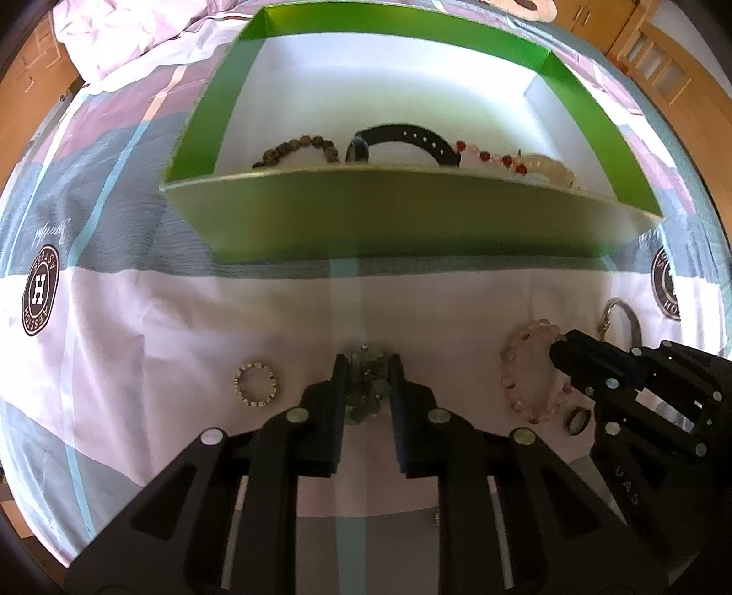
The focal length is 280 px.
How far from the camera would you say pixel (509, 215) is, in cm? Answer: about 10.9 cm
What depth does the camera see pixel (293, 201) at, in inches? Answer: about 3.6 in
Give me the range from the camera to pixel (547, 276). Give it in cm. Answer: about 15.4 cm
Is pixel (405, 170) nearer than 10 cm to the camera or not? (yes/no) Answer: yes
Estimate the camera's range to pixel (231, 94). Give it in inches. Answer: about 4.6 in
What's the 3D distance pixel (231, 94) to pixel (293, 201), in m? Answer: about 0.099 m
